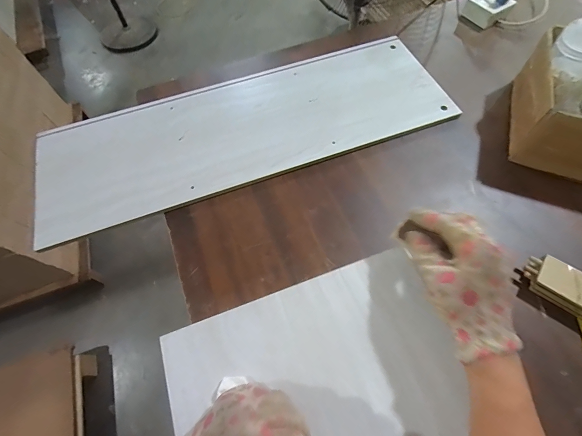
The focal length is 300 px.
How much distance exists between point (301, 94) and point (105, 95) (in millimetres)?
1833

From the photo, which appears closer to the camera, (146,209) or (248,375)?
(248,375)

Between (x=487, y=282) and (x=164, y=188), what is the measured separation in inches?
20.44

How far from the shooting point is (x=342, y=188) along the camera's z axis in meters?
0.549

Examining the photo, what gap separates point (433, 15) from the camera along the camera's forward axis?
0.773 meters

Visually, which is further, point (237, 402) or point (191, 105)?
point (191, 105)

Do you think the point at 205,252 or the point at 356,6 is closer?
the point at 205,252

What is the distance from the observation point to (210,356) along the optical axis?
299mm

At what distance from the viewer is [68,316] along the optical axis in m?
1.285

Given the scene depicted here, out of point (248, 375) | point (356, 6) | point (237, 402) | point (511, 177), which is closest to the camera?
point (237, 402)

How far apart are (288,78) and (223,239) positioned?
401mm

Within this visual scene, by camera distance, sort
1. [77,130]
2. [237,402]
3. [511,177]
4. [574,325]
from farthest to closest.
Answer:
[77,130] > [511,177] > [574,325] > [237,402]

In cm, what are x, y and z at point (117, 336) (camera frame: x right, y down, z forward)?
(-69.4, 47.4, 119.0)

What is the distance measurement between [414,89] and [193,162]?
49.3cm

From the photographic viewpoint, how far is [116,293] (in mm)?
1376

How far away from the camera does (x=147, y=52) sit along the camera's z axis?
1.960 meters

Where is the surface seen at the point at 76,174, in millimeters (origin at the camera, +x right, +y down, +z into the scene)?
(-412, -84, 571)

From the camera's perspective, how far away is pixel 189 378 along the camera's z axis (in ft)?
0.953

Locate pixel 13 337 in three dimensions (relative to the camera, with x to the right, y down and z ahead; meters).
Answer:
(-1.133, 0.489, 1.214)

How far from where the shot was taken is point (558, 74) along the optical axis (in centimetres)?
52.4

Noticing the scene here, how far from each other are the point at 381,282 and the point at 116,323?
125.0 cm

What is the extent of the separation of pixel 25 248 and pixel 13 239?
1.75 inches

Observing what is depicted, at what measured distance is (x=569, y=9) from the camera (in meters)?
0.743
